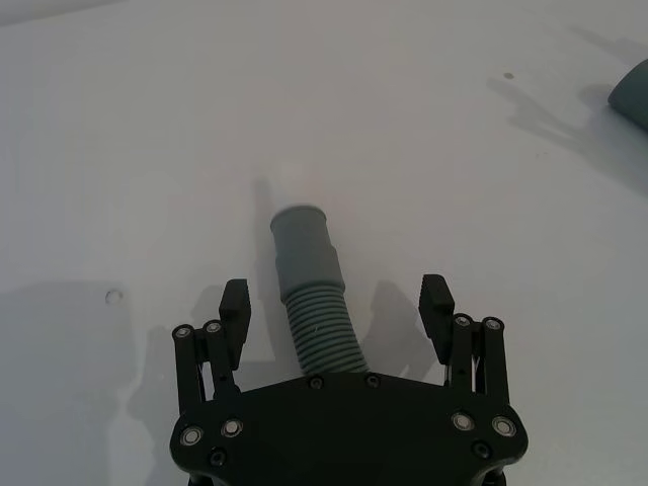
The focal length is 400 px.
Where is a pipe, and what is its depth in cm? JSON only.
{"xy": [322, 328], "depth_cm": 15.4}
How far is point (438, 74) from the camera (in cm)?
25.2
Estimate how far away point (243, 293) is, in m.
0.16
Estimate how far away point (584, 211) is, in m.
0.22
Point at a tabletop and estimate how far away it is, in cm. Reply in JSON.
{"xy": [123, 152], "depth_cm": 20.3}
